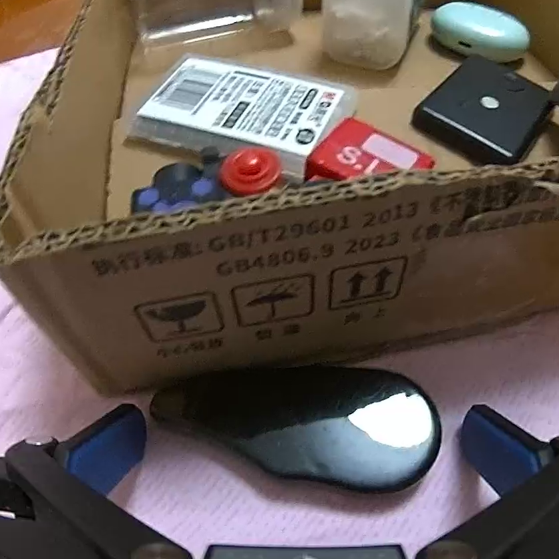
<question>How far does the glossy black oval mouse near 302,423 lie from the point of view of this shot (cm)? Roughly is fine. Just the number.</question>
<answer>14</answer>
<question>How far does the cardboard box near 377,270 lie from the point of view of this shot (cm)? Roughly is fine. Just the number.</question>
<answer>12</answer>
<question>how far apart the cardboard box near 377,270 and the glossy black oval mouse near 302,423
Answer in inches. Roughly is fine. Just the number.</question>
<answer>2</answer>
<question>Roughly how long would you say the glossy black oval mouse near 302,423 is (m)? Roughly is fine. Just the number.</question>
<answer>0.09</answer>
